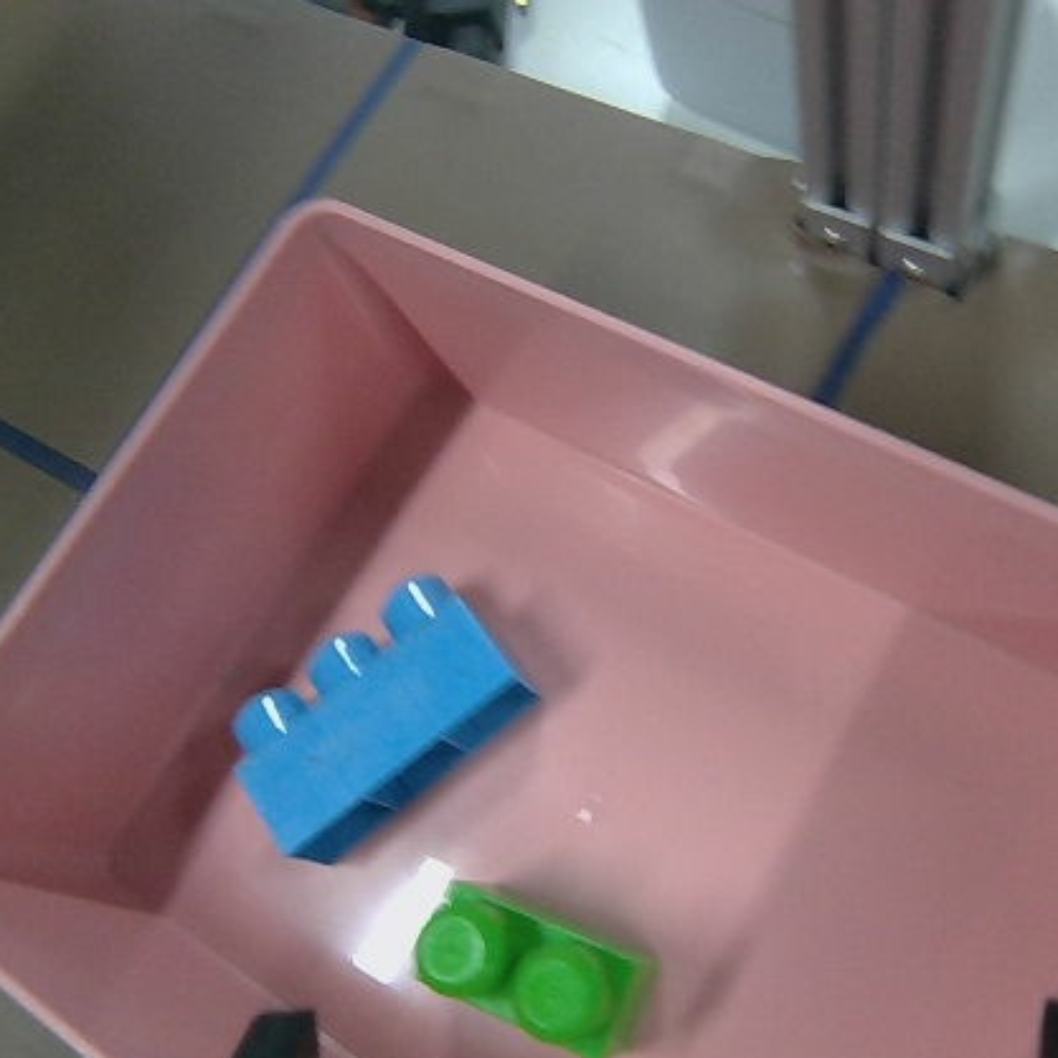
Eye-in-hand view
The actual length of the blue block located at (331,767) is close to 95mm.
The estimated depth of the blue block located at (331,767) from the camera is 386mm.
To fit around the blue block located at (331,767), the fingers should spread 59mm.
